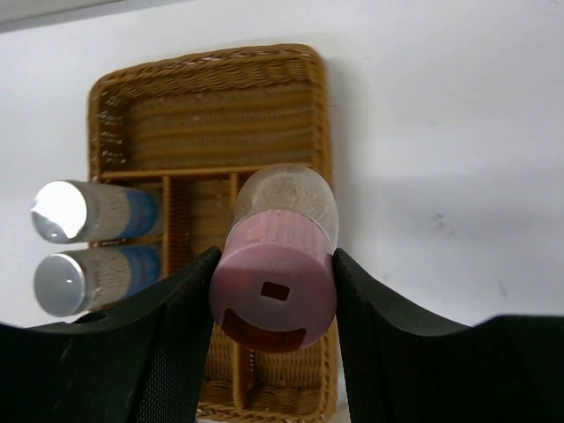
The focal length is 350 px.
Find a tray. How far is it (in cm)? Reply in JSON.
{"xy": [185, 127], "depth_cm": 44.2}
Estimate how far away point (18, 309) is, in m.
0.515
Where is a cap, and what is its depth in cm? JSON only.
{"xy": [59, 211], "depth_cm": 30.5}
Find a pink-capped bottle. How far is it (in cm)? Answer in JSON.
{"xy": [273, 295], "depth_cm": 12.0}
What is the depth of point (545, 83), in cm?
35.3
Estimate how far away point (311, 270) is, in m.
0.117
